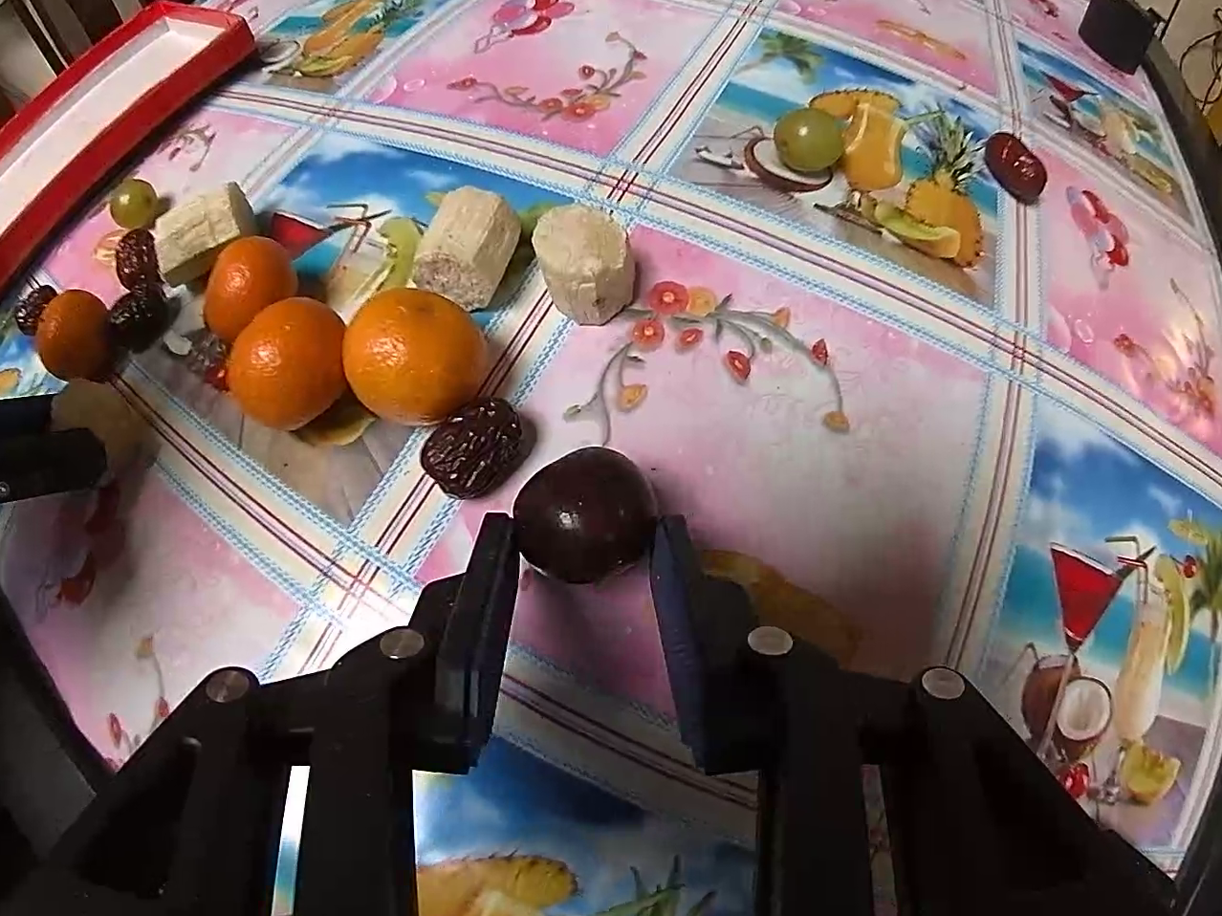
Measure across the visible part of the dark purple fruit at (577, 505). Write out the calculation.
Real size ≈ 2.6 cm
Edges: (554, 461), (613, 572)
Apparent size = √((613 − 554)² + (572 − 461)²) = 126 px
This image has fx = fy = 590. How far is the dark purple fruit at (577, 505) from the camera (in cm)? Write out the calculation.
Distance = focal length × real size / apparent size = 590 × 2.6 / 126 = 12.2 cm
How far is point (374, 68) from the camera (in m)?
0.248
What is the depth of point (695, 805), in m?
0.108
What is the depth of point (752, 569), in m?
0.135
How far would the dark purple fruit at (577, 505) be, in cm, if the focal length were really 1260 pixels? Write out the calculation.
Distance = focal length × real size / apparent size = 1260 × 2.6 / 126 = 26.0 cm
